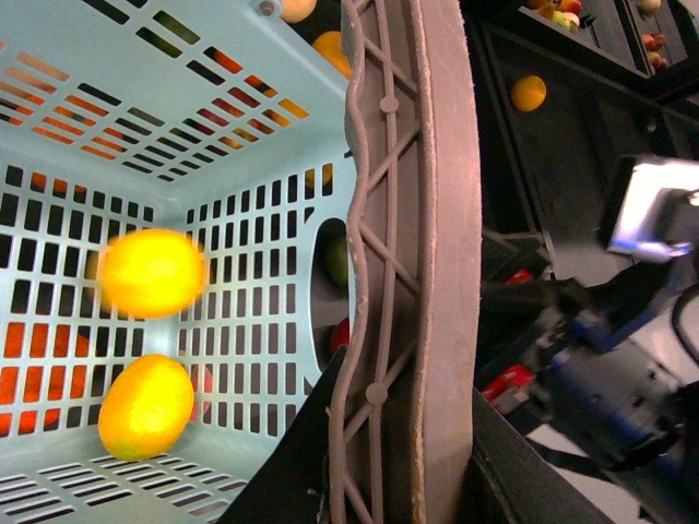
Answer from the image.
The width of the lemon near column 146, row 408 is six centimetres.
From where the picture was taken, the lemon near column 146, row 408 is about twenty-nine centimetres away.
